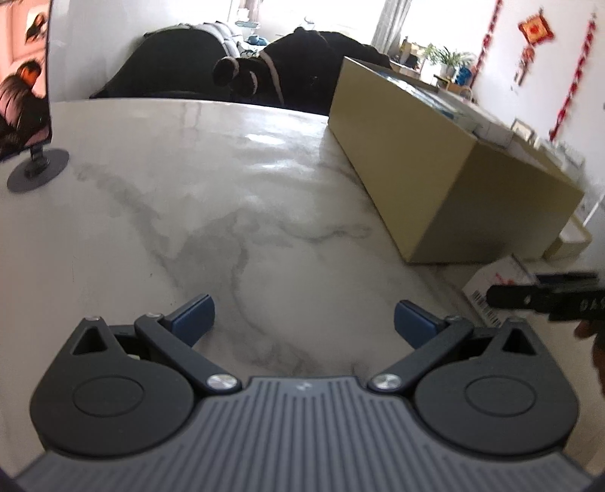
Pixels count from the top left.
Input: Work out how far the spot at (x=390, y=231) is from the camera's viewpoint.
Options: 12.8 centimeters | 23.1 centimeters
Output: 23.1 centimeters
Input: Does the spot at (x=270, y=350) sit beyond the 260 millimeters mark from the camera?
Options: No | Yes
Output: No
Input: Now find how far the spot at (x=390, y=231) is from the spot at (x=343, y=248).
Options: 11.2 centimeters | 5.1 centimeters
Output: 5.1 centimeters
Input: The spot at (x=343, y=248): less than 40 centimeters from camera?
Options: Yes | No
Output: Yes
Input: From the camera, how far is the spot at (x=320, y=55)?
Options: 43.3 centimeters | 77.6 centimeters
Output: 77.6 centimeters
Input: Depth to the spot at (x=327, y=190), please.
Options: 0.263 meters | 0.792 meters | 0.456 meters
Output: 0.263 meters
